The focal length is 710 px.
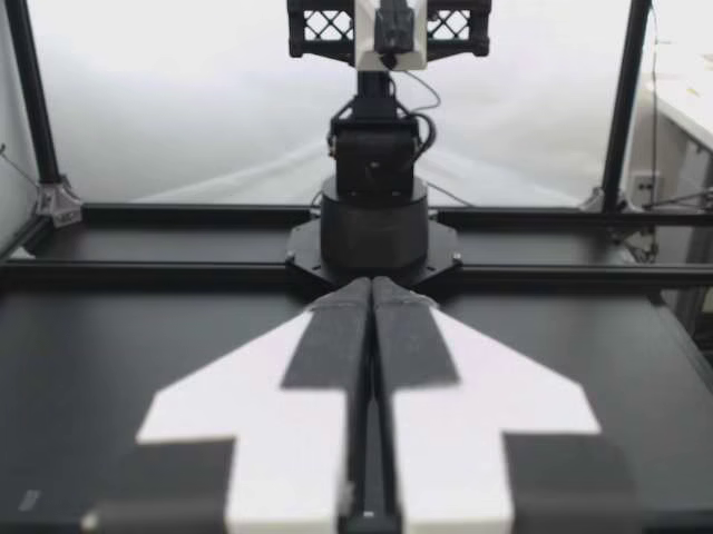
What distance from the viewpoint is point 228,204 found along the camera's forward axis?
93.9 centimetres

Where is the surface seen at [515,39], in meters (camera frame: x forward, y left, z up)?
(0.911, -0.175, 0.288)

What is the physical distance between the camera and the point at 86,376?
636 mm

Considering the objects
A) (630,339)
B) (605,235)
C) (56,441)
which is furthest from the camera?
(605,235)

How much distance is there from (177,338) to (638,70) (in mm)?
603

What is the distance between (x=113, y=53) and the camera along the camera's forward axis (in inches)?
35.72

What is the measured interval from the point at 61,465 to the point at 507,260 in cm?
51.1

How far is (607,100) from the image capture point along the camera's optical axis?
3.098 feet

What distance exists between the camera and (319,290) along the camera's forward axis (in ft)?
2.51

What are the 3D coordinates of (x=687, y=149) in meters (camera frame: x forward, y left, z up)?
(1.354, -0.590, 0.217)

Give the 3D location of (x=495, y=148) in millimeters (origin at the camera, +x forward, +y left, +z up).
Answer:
(975, -160, 158)

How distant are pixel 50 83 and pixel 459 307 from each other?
0.61 m

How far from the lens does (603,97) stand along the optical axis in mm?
943

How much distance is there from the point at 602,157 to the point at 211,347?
59.5cm

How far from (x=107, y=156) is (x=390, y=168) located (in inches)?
18.54

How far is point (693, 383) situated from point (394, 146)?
13.55 inches

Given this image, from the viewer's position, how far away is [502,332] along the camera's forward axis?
27.51 inches

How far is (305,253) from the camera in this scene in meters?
0.80

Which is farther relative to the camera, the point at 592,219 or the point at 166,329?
the point at 592,219

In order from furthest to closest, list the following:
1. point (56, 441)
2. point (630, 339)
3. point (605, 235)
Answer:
point (605, 235) > point (630, 339) > point (56, 441)

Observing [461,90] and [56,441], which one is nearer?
[56,441]

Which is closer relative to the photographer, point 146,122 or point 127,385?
point 127,385

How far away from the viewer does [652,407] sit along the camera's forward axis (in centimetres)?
59.9
